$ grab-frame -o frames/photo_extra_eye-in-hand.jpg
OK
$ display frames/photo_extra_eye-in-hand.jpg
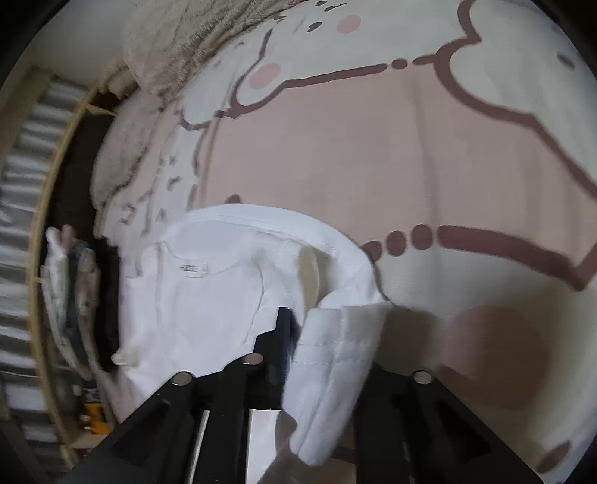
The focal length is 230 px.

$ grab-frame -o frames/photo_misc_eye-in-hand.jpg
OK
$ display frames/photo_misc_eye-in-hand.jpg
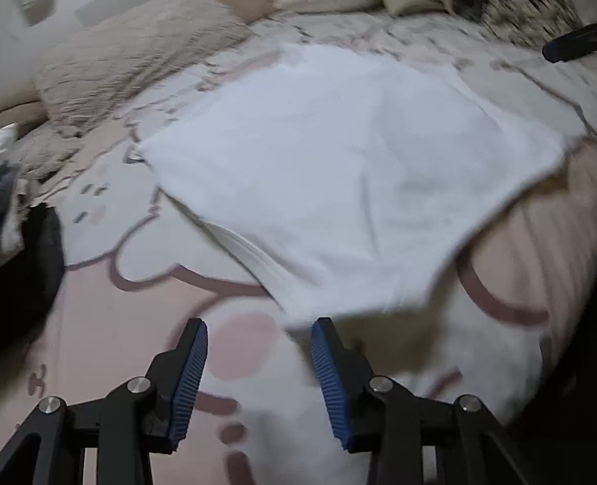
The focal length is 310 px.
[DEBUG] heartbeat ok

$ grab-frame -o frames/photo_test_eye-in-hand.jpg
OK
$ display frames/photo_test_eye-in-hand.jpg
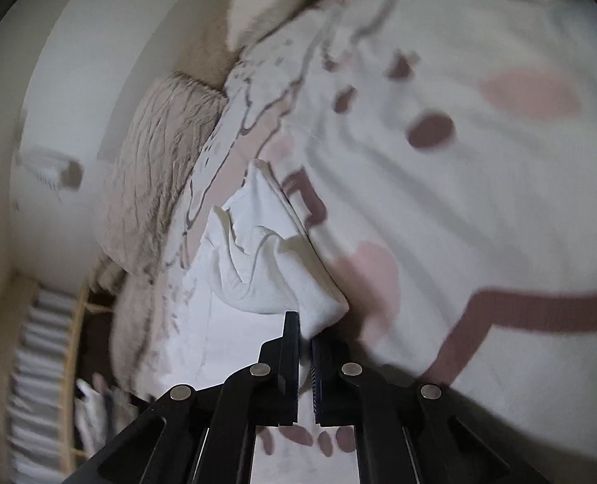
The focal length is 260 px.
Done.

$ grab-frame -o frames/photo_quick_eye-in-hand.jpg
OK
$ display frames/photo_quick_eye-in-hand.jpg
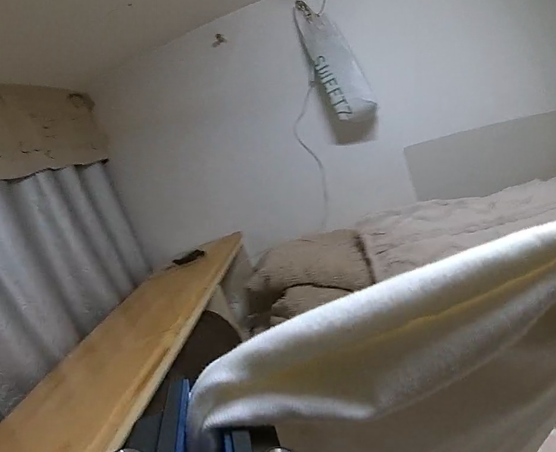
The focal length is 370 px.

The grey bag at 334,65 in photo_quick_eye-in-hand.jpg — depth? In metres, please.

0.942 metres

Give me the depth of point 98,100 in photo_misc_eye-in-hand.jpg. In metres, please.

0.665 metres

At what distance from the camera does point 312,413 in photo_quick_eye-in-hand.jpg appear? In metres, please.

0.093 metres

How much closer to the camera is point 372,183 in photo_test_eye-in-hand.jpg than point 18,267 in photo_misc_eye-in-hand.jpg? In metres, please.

0.110 metres

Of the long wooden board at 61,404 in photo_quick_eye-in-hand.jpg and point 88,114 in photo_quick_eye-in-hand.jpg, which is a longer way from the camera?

point 88,114 in photo_quick_eye-in-hand.jpg

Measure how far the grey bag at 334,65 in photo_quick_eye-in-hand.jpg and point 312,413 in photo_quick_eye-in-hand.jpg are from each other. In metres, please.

0.997 metres

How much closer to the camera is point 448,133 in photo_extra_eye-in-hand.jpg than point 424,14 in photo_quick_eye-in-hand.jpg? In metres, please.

0.864 metres

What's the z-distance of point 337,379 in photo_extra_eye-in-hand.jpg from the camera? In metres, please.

0.061 metres

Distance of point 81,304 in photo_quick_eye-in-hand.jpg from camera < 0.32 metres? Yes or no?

no

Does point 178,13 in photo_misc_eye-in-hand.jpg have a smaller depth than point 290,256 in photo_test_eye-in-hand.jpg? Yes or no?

no

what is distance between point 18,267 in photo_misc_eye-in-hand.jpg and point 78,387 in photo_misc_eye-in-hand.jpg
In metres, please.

0.165 metres

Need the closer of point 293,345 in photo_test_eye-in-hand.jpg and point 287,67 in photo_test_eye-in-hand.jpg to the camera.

point 293,345 in photo_test_eye-in-hand.jpg

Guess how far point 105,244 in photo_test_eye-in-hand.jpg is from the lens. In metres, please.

0.746 metres

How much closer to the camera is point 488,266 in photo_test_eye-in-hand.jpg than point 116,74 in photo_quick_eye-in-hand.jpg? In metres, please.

1.012 metres

